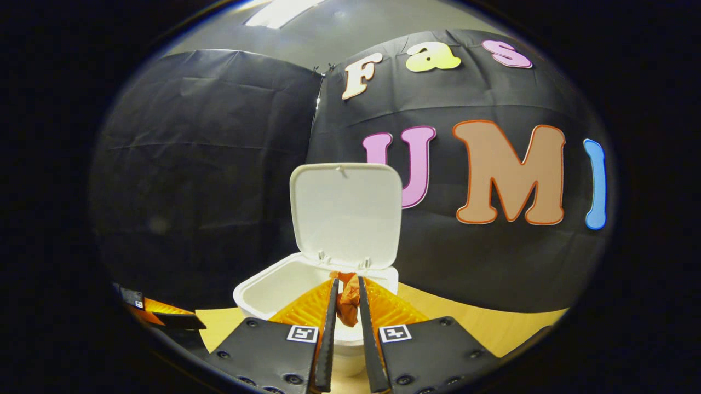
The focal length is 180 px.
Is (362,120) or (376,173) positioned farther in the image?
(362,120)

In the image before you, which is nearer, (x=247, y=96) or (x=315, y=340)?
(x=315, y=340)

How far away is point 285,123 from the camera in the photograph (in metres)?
0.81

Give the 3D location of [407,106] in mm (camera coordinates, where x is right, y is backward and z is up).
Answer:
(204, -474, 403)

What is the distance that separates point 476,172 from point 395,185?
303 mm

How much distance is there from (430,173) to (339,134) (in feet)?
1.65

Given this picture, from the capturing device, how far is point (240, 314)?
390mm

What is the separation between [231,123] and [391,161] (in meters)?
0.75

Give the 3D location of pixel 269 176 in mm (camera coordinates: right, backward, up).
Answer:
(-366, -792, 206)

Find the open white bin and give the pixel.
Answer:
[274,287]

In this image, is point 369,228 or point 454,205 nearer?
point 369,228

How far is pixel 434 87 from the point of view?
0.38 m

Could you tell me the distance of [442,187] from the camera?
45.6 centimetres

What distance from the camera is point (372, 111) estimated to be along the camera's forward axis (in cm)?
60.2

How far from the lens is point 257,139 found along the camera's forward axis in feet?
2.38

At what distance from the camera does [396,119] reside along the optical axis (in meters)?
0.52

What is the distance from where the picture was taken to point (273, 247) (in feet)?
2.71

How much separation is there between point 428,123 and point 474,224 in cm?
35.6
